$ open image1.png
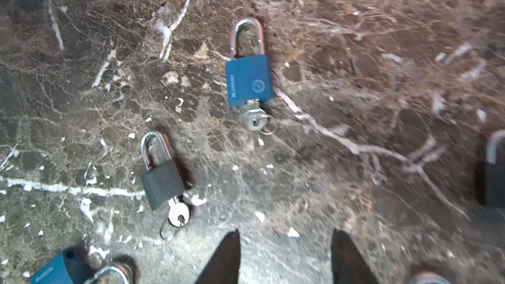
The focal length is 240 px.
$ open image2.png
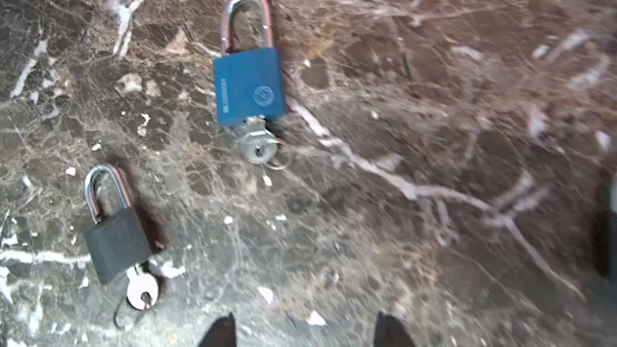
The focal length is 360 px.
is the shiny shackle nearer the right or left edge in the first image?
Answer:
Left
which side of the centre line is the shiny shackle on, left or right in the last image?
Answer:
Left
